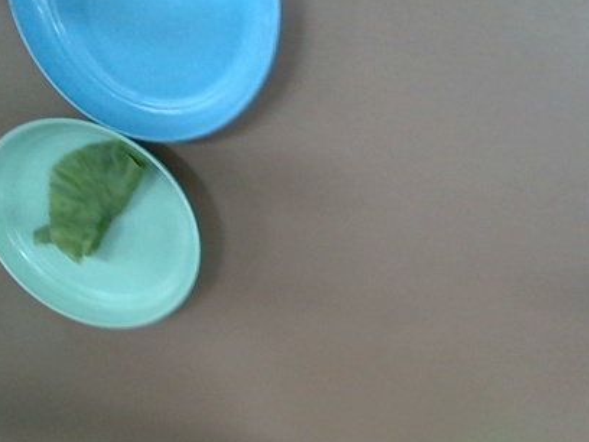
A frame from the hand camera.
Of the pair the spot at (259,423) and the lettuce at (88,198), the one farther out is the spot at (259,423).
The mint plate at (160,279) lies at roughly 0.52 metres from the camera.
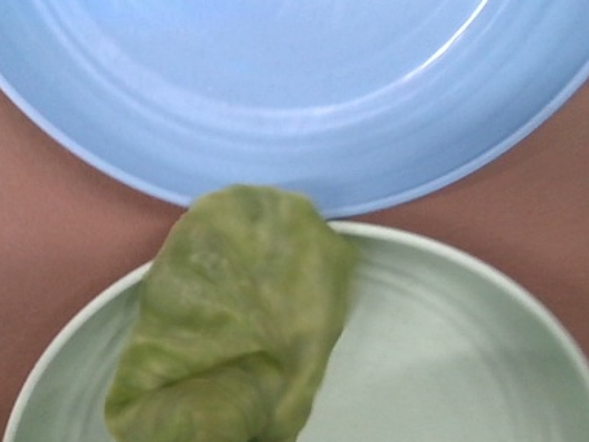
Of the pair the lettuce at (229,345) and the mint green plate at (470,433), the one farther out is the mint green plate.
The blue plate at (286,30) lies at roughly 0.18 metres from the camera.
